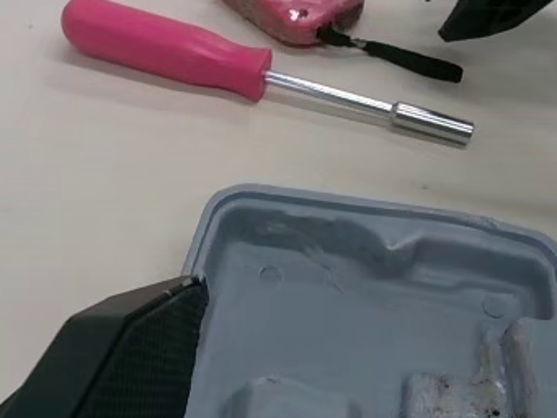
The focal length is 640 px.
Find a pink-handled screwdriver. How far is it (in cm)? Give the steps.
Position in the image: (144, 41)
Edges: (62, 18), (470, 135)
Span in pixels = sqrt((470 - 62)^2 + (135 - 18)^2) = 424 px
Actual span: about 17.3 cm
Depth = focal length * actual span / span in pixels = 640 * 17.3 / 424 = 26.1 cm
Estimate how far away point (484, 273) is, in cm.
21.6
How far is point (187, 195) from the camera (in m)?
0.23
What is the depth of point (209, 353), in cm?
18.5
